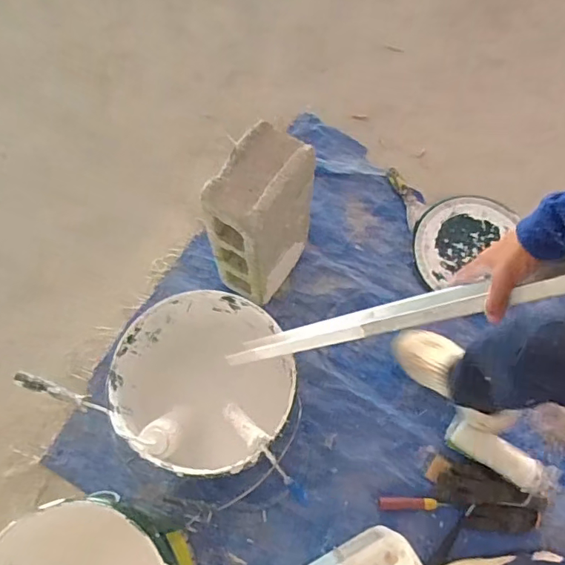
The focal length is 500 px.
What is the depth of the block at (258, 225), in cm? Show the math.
Edge pixels: (259, 121), (259, 305)
Actual size ≈ 36.9 cm
Apparent size = 305 - 121 = 184 px
Depth = focal length × actual size / apparent size = 500 × 36.9 / 184 = 100.3 cm
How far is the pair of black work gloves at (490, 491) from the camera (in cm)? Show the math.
Edge pixels: (427, 468), (534, 529)
Actual size ≈ 25.3 cm
Apparent size = √((534 - 427)² + (529 - 468)²) = 123 px
Depth = focal length × actual size / apparent size = 500 × 25.3 / 123 = 102.8 cm
